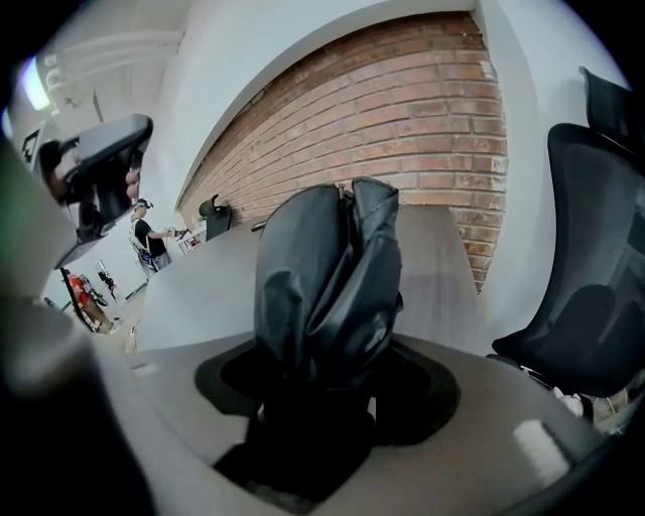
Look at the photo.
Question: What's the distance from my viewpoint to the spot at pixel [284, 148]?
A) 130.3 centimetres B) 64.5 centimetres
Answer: B)

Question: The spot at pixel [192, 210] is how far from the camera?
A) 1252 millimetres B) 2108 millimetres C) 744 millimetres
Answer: B)

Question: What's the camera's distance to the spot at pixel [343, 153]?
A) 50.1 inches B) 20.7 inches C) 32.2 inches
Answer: B)

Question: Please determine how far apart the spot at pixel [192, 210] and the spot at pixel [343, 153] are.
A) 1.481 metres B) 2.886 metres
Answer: B)

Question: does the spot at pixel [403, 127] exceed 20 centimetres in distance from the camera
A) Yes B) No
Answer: A)

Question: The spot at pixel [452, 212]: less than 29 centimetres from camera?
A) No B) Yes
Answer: A)

